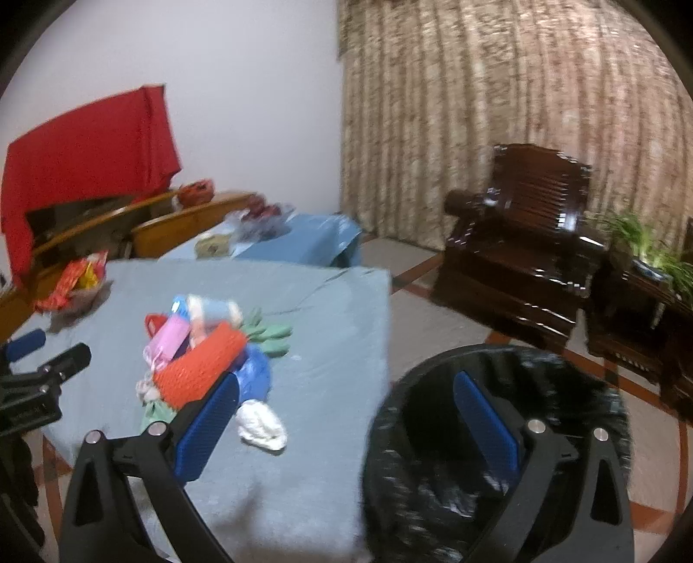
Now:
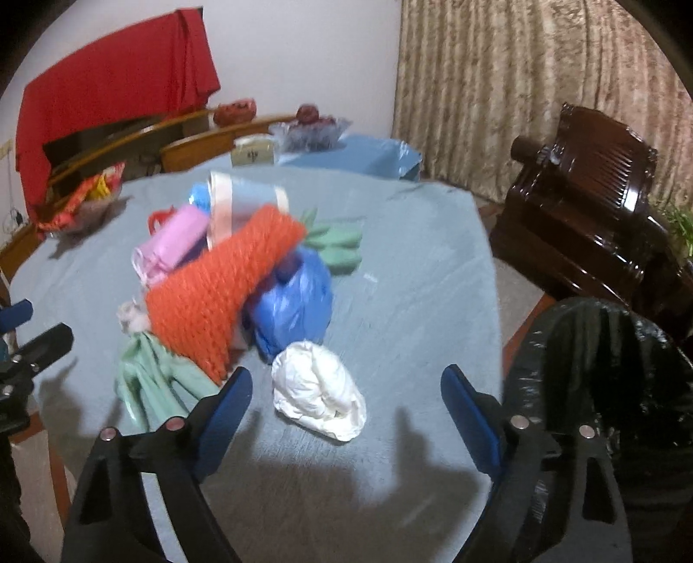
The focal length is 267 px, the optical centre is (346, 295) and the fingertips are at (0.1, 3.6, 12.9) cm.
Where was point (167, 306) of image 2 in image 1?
[172, 384]
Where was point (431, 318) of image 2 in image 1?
[332, 380]
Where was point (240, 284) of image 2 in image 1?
[215, 371]
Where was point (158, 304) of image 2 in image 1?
[165, 382]
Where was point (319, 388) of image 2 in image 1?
[258, 422]
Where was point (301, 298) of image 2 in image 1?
[249, 377]
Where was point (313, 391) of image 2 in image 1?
[256, 423]
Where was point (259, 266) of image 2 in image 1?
[224, 360]
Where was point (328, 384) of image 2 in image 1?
[263, 420]
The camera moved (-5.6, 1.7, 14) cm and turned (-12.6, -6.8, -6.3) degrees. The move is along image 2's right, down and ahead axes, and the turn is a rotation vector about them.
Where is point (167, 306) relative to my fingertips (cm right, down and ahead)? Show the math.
Same point in image 1: (172, 384)
Lens distortion: too large to triangulate
Depth ≈ 17.0 cm
Right of the camera ≈ -13.7 cm
Down from the camera ≈ 0.9 cm
From the fingertips = (right, down, depth) - fingertips = (-13.7, 0.9, 17.0) - (0.1, 3.6, 12.9) = (-13.8, -2.7, 4.1) cm
Would the fingertips close on that exact spot? no
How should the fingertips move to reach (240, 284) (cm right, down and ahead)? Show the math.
Same point in image 1: (215, 371)
Lens distortion: too large to triangulate
Depth ≈ 15.9 cm
Right of the camera ≈ -6.8 cm
Down from the camera ≈ -0.7 cm
From the fingertips = (right, down, depth) - fingertips = (-6.8, -0.7, 15.9) - (0.1, 3.6, 12.9) = (-6.9, -4.3, 3.0) cm
Would the fingertips close on that exact spot? no
